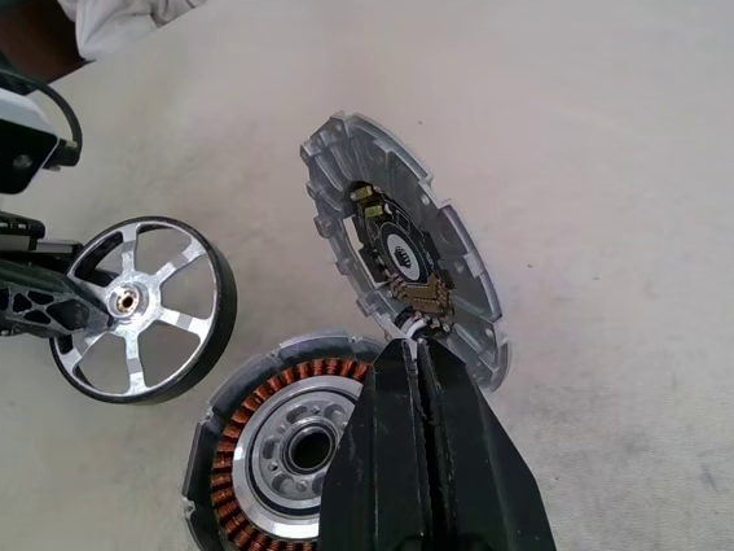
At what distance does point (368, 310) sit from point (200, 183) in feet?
0.665

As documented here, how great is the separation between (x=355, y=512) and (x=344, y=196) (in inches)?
3.69

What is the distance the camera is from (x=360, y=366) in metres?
0.174

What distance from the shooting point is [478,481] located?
0.064m

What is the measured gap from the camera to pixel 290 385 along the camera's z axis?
0.571 ft

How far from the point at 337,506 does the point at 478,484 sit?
0.018 metres

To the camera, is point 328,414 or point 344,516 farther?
point 328,414

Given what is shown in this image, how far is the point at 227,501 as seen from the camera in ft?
0.503

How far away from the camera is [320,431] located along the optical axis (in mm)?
162

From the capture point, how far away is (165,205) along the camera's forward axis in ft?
1.040

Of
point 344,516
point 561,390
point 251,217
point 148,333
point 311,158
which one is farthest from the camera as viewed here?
point 251,217

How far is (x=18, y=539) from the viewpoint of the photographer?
0.184 metres

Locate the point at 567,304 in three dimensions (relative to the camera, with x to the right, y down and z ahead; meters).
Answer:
(0.077, 0.011, 0.196)

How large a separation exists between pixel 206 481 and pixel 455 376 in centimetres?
11.3

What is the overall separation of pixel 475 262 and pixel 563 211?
153 mm

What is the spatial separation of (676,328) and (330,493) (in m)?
0.160

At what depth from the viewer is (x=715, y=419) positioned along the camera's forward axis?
6.11 inches

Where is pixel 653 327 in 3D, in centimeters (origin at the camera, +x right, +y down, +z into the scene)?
(10.1, 1.8, 18.1)

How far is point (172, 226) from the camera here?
20.6 centimetres

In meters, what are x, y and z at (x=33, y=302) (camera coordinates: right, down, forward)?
(-0.128, 0.010, 0.191)

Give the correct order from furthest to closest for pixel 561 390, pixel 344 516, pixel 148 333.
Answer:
pixel 148 333, pixel 561 390, pixel 344 516

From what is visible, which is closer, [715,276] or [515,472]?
[515,472]

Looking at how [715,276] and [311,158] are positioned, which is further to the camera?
[715,276]
